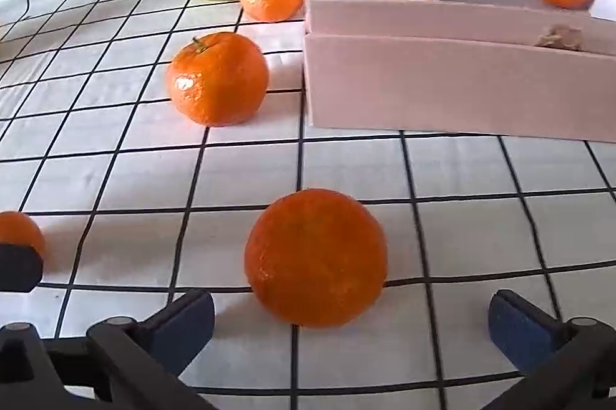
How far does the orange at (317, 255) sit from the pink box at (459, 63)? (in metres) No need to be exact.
About 0.11 meters.

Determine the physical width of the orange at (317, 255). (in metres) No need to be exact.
Something like 0.04 meters.

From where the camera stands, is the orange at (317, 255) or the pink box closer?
The nearer one is the orange.

